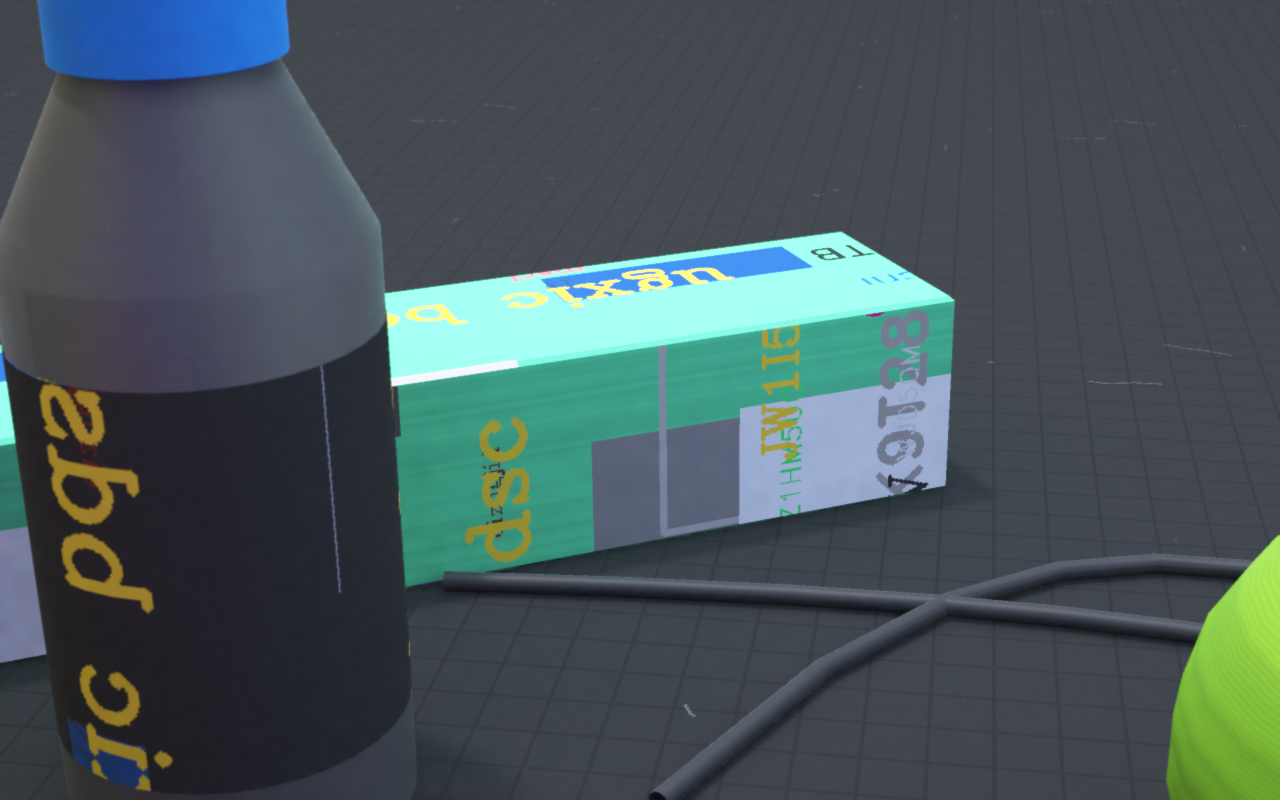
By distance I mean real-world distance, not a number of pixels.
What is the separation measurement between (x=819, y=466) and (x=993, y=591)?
0.152 ft

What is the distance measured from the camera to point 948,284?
49.1cm

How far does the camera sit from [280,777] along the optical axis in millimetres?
257

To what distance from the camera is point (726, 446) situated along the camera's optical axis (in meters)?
0.35

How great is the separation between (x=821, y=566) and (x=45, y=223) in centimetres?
16.2

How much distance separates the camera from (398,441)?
0.33 metres

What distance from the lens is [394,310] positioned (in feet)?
1.18

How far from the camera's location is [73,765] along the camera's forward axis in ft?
0.87

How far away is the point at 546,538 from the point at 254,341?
0.396 ft

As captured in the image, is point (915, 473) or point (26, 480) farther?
point (915, 473)

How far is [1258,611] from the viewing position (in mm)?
213

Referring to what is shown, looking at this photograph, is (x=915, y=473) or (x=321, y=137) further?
(x=915, y=473)

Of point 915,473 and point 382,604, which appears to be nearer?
point 382,604

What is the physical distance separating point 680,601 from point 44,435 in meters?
0.13

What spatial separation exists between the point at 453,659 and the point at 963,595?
0.09m

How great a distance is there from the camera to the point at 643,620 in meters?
0.33

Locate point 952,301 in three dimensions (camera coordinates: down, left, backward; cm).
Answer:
(-1.8, -5.8, -36.2)

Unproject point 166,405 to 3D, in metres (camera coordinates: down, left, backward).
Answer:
(0.001, 0.057, -0.235)

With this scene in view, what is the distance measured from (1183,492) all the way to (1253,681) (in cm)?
17.0

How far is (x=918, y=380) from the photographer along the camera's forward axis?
365 millimetres

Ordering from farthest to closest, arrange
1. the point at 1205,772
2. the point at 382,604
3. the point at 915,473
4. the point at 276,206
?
the point at 915,473
the point at 382,604
the point at 276,206
the point at 1205,772

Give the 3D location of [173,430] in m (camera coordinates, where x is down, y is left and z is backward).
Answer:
(0.004, 0.057, -0.236)

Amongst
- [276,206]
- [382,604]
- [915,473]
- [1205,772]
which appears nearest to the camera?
[1205,772]
